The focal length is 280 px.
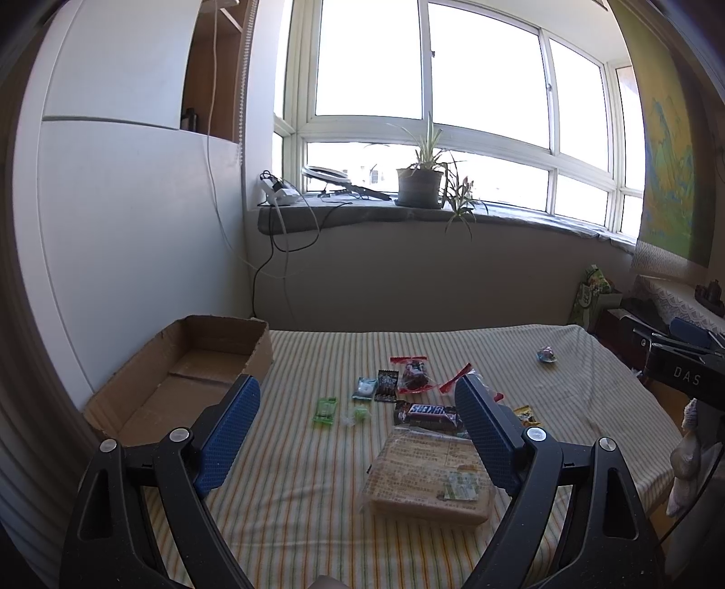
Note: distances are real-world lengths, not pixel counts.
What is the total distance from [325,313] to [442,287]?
358 mm

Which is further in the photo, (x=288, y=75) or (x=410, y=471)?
(x=288, y=75)

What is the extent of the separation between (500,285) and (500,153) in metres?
1.03

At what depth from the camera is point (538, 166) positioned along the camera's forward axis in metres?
1.33

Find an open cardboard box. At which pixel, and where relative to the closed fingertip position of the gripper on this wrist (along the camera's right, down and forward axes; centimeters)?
(190, 363), offset (-26.3, 6.2, 24.5)

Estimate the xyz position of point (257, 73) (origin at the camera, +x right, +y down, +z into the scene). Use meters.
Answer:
(-0.314, -0.717, 0.618)

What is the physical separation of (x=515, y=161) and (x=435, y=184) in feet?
3.56

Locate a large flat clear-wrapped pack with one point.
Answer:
[428,476]

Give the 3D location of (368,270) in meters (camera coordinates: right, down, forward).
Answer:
(0.032, -0.087, 0.781)

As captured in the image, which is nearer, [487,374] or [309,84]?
[487,374]

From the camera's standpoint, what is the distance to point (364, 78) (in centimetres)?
117.4

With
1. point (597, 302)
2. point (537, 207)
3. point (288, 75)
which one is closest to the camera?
point (597, 302)

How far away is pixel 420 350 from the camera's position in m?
0.44

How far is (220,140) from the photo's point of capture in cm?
52.8

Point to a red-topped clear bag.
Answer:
[413,374]

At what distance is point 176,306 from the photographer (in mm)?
432

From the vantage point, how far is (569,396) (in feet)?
1.00

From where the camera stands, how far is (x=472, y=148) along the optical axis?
1316 millimetres

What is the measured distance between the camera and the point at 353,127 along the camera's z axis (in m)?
1.27

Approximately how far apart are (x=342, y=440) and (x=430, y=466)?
0.11m
